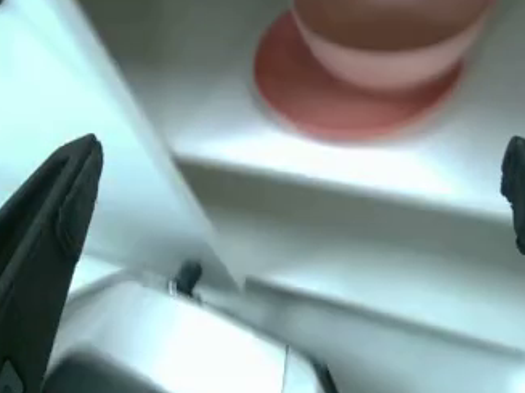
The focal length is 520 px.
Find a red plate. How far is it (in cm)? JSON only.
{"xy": [360, 101], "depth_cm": 39.1}
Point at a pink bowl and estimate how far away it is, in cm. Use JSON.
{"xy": [395, 0], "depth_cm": 41.7}
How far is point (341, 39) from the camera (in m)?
0.41
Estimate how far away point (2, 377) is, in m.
0.08
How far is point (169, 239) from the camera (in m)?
0.58
